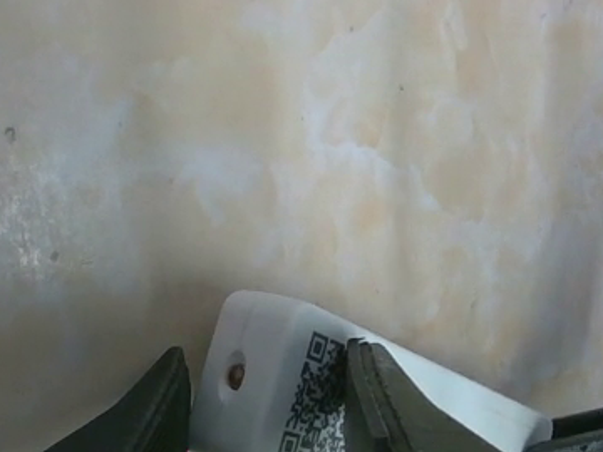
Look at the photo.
From this vantage point, how far off is the spot at (x=525, y=390) in metres? A rough figure will do. Tell me briefly. -> 0.27 m or so.
In this picture, how far from the camera is the spot at (x=389, y=228) in metres? A rough figure will do. Tell me briefly. -> 0.20 m, roughly.
Please estimate how far the spot at (x=215, y=267) lies from the spot at (x=369, y=380). (in metres) A rough figure will do. Tell me briefly. -> The distance is about 0.04 m.
What's the depth to the spot at (x=478, y=183) in metres? A rough figure will do. Tell me briefly. -> Close to 0.23 m.
Relative to the spot at (x=215, y=267), how far back does the spot at (x=496, y=30) sit in metres? A rough figure will do. Tell me briefly. -> That's about 0.07 m.
By how much does the camera's distance to the spot at (x=558, y=35) exceed its distance to the spot at (x=369, y=380) in metres? A rough figure will do. Tell me briefly. -> It's 0.12 m farther away.
